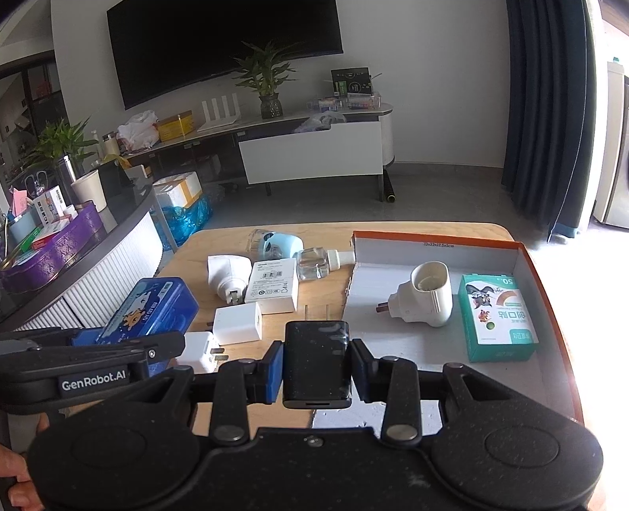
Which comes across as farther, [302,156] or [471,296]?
[302,156]

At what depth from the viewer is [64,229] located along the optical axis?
0.41 meters

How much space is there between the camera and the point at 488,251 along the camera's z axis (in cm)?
32.1

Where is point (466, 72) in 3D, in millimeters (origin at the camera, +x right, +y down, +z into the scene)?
(766, -949, 1146)

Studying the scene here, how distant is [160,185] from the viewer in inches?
49.70

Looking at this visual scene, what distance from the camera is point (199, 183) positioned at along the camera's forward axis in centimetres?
137.3

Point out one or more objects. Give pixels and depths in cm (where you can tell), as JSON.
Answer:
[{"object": "black plug adapter", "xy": [316, 363], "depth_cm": 11.7}, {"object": "white plug-in socket", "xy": [424, 295], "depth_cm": 25.2}, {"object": "orange-rimmed white tray", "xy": [527, 256], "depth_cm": 28.6}, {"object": "counter", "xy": [75, 267], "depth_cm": 41.8}, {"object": "white plug", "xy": [226, 273], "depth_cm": 33.9}, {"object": "clear bottle", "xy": [317, 262]}]

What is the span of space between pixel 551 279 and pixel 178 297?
3.626 feet

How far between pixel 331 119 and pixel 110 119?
1560 mm

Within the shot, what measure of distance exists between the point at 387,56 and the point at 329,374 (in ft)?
5.07

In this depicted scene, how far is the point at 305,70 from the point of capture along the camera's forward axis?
1.30 m

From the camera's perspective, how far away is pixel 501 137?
4.274 feet

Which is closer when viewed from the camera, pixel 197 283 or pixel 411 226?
pixel 197 283

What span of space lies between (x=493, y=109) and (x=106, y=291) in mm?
1786

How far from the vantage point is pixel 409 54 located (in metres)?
1.17

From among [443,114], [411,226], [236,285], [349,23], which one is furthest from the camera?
[443,114]

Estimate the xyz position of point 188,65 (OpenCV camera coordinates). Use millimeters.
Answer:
(-680, -1054, 1273)

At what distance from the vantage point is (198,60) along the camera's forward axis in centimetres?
125.1
